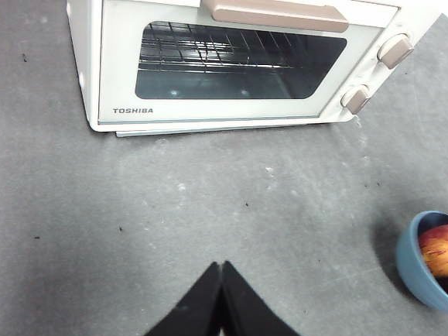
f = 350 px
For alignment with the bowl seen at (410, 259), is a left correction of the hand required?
Nope.

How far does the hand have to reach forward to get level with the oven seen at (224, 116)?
32.4 cm.

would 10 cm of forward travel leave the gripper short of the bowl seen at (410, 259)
Yep.

